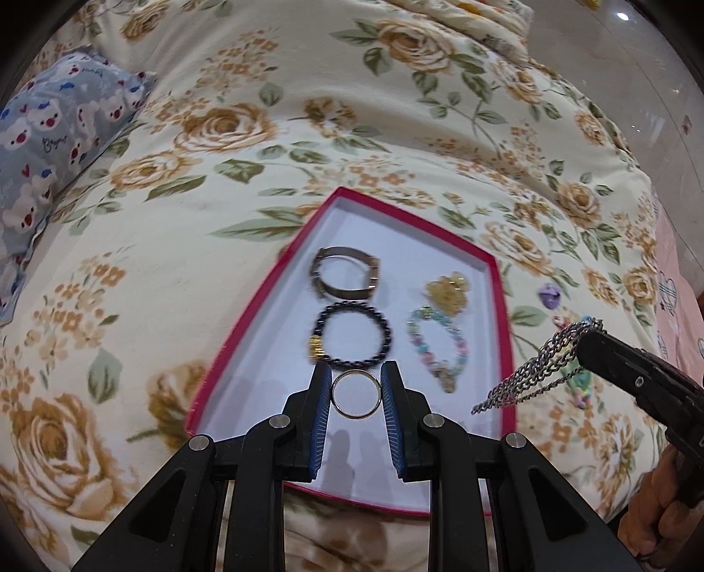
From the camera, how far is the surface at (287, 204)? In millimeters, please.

It's roughly 299 mm from the lens.

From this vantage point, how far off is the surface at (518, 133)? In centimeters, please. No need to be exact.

I'd say 46 cm.

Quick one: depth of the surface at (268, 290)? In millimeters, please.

Depth: 193 mm.

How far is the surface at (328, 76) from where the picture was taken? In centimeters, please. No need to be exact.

I'd estimate 36 cm.

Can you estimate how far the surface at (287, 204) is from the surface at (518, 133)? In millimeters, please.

Somewhere around 552 mm.

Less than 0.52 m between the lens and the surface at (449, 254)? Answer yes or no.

yes

